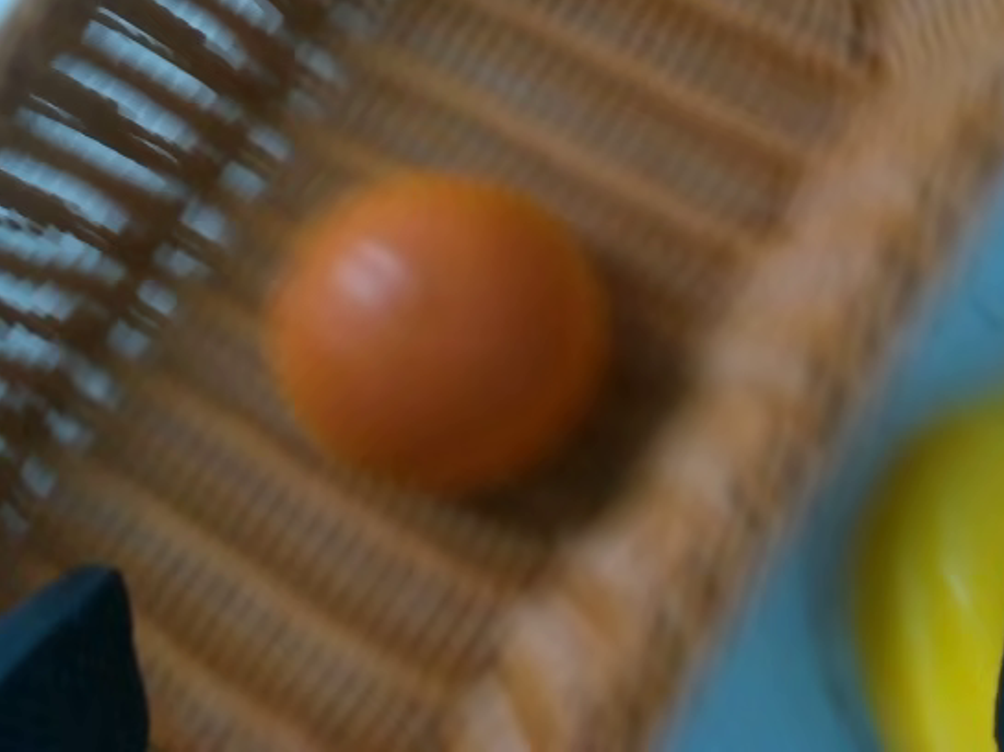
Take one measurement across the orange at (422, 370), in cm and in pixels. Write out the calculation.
Real span ≈ 6.5 cm
Edge pixels: (378, 476), (499, 189)
Span in the image = sqrt((499 - 378)^2 + (476 - 189)^2) = 311 px
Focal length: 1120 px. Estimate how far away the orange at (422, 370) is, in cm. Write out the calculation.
Distance = focal length * real span / span in the image = 1120 * 6.5 / 311 = 23.4 cm
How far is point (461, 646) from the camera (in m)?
0.256
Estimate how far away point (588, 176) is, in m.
0.266
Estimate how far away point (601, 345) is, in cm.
25.1
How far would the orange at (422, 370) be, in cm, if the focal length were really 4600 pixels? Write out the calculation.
Distance = focal length * real span / span in the image = 4600 * 6.5 / 311 = 96.1 cm
